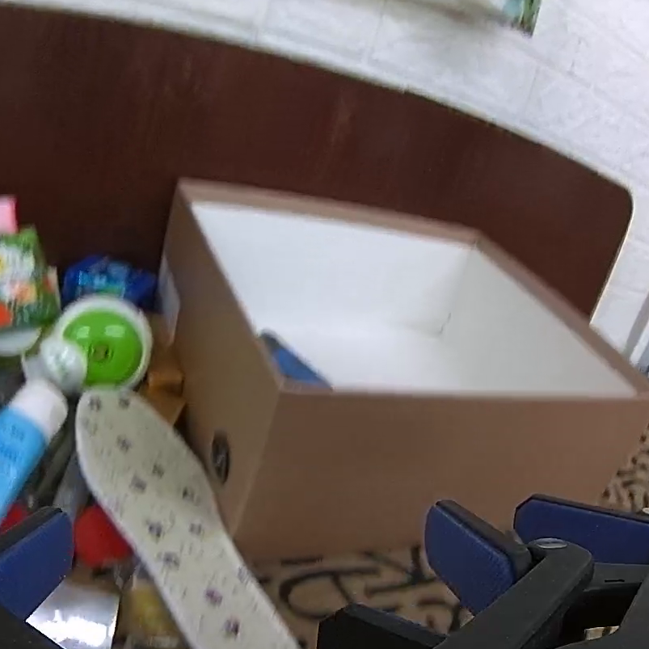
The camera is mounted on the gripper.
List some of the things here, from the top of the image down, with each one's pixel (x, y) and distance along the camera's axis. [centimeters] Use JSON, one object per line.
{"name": "blue packet", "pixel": [96, 274], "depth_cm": 42.8}
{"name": "brown food package", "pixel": [162, 388], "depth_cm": 38.3}

